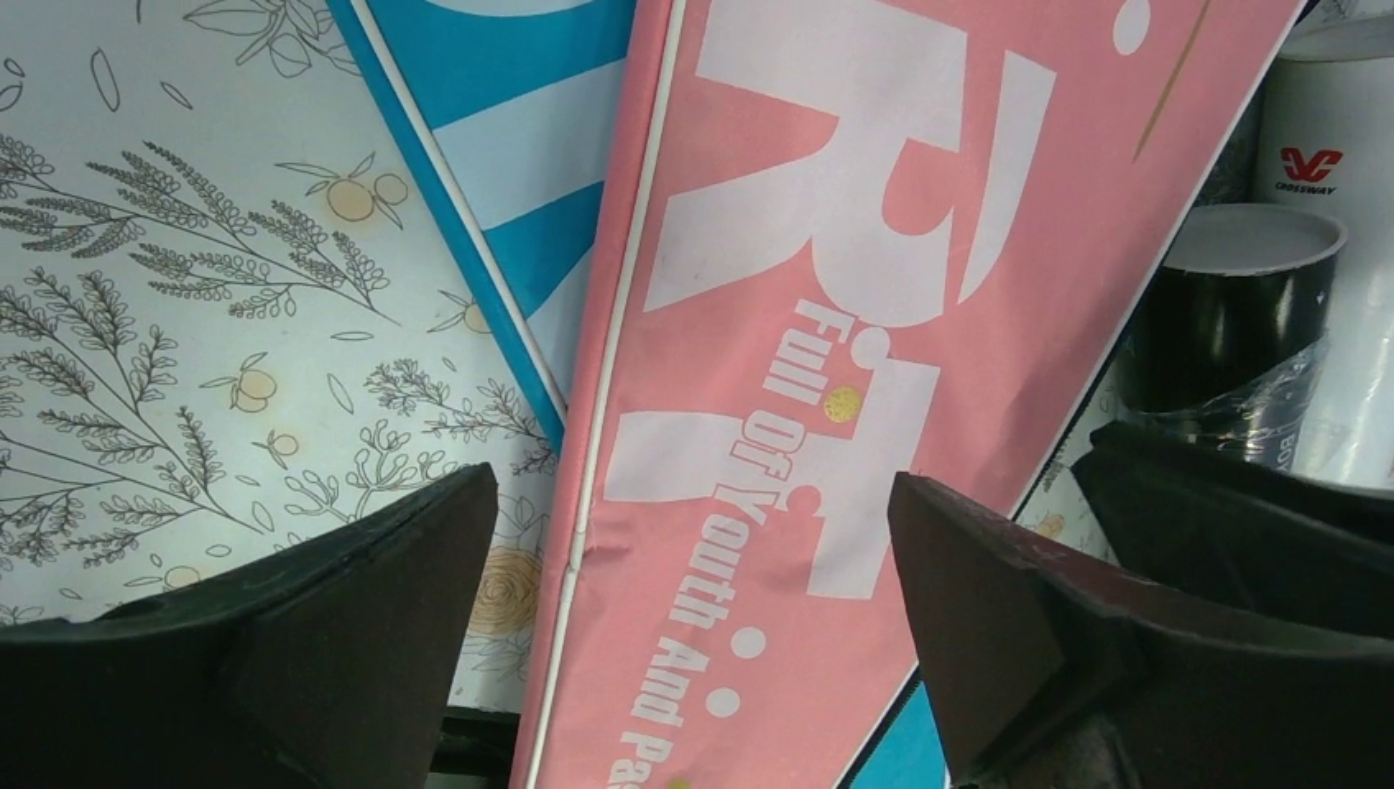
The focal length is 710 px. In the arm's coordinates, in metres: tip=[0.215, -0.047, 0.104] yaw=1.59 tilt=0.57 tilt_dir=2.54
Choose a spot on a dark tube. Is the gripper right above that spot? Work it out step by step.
Dark tube: pixel (1233, 313)
Where the gripper would land: (623, 395)
Error right in the picture ~ 0.221 m
Error up in the picture ~ 0.006 m
Picture right, in the arm's axes = (cos(yaw), sin(yaw)) = (cos(1.59), sin(1.59)) = (-0.019, 1.000)
Picture up, in the arm's axes = (-sin(yaw), cos(yaw)) = (-1.000, -0.019)
Move = error right * picture right + error up * picture up = 0.221 * (-0.019, 1.000) + 0.006 * (-1.000, -0.019) = (-0.010, 0.221) m
Target = tip + move = (0.215, -0.047) + (-0.010, 0.221) = (0.205, 0.174) m
Length of the move = sqrt((-0.010)**2 + 0.221**2) = 0.221 m
Lined up (within 0.02 m)? 0.221 >= 0.02, so no
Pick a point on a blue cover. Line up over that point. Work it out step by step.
Blue cover: pixel (510, 165)
Where the gripper would land: (623, 395)
Error right in the picture ~ -0.022 m
Error up in the picture ~ 0.059 m
Picture right, in the arm's axes = (cos(yaw), sin(yaw)) = (cos(1.59), sin(1.59)) = (-0.019, 1.000)
Picture up, in the arm's axes = (-sin(yaw), cos(yaw)) = (-1.000, -0.019)
Move = error right * picture right + error up * picture up = -0.022 * (-0.019, 1.000) + 0.059 * (-1.000, -0.019) = (-0.059, -0.023) m
Target = tip + move = (0.215, -0.047) + (-0.059, -0.023) = (0.156, -0.070) m
Length of the move = sqrt((-0.059)**2 + (-0.023)**2) = 0.063 m
Lined up before the move (within 0.02 m)? 0.063 >= 0.02, so no
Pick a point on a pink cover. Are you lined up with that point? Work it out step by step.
Pink cover: pixel (822, 411)
Where the gripper would land: (623, 395)
Error right in the picture ~ 0.062 m
Error up in the picture ~ -0.014 m
Picture right, in the arm's axes = (cos(yaw), sin(yaw)) = (cos(1.59), sin(1.59)) = (-0.019, 1.000)
Picture up, in the arm's axes = (-sin(yaw), cos(yaw)) = (-1.000, -0.019)
Move = error right * picture right + error up * picture up = 0.062 * (-0.019, 1.000) + (-0.014) * (-1.000, -0.019) = (0.013, 0.062) m
Target = tip + move = (0.215, -0.047) + (0.013, 0.062) = (0.228, 0.015) m
Length of the move = sqrt(0.013**2 + 0.062**2) = 0.063 m
Lined up (within 0.02 m)? 0.063 >= 0.02, so no
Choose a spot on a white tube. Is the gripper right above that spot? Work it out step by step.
White tube: pixel (1340, 165)
Where the gripper would land: (623, 395)
Error right in the picture ~ 0.268 m
Error up in the picture ~ 0.054 m
Picture right, in the arm's axes = (cos(yaw), sin(yaw)) = (cos(1.59), sin(1.59)) = (-0.019, 1.000)
Picture up, in the arm's axes = (-sin(yaw), cos(yaw)) = (-1.000, -0.019)
Move = error right * picture right + error up * picture up = 0.268 * (-0.019, 1.000) + 0.054 * (-1.000, -0.019) = (-0.059, 0.267) m
Target = tip + move = (0.215, -0.047) + (-0.059, 0.267) = (0.156, 0.220) m
Length of the move = sqrt((-0.059)**2 + 0.267**2) = 0.273 m
Lined up (within 0.02 m)? 0.273 >= 0.02, so no
